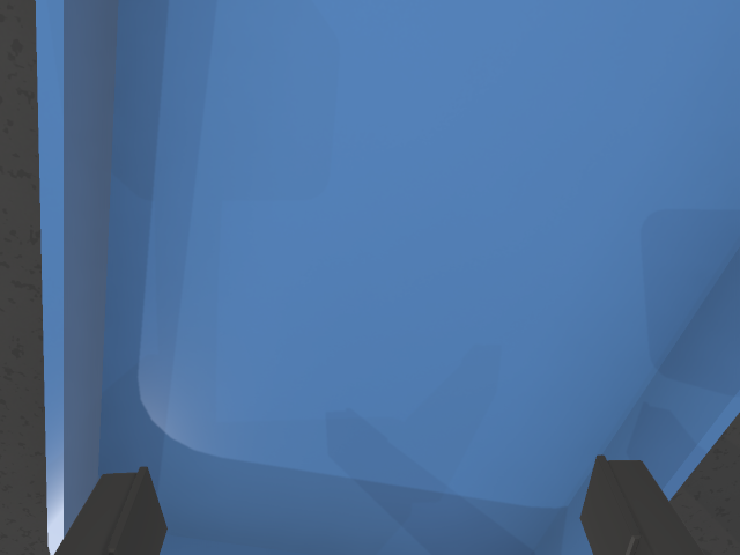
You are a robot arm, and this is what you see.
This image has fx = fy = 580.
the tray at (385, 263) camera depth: 14.6 cm
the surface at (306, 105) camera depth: 12.5 cm
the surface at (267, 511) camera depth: 19.3 cm
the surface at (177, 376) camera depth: 16.3 cm
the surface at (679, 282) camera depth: 15.1 cm
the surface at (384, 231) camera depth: 14.1 cm
